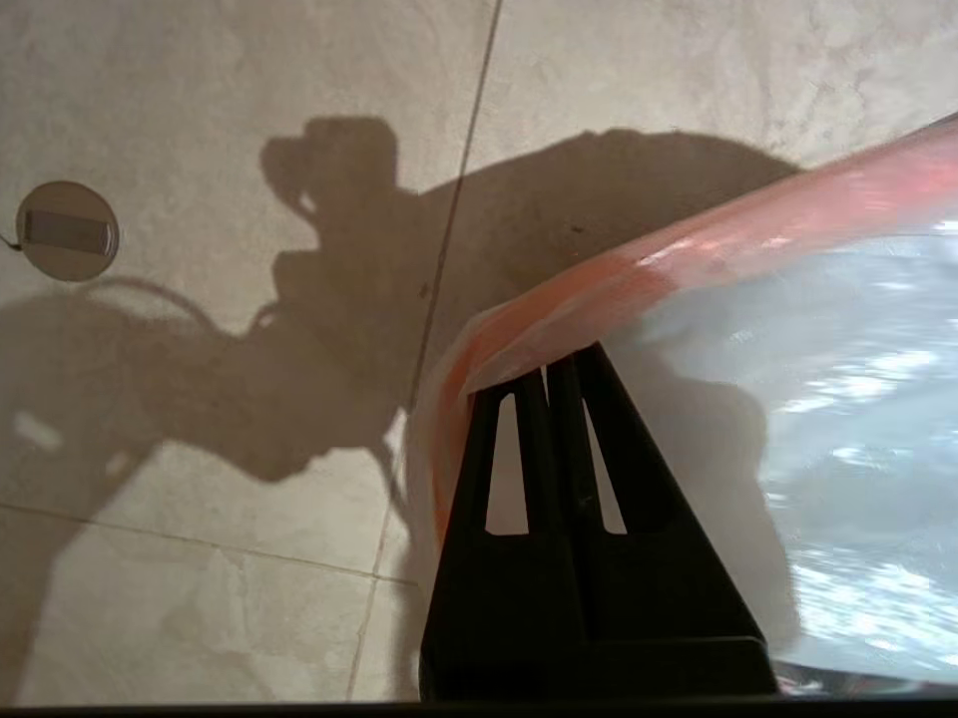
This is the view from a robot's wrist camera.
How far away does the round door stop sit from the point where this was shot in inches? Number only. 15.6
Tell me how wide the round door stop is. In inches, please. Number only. 2.5
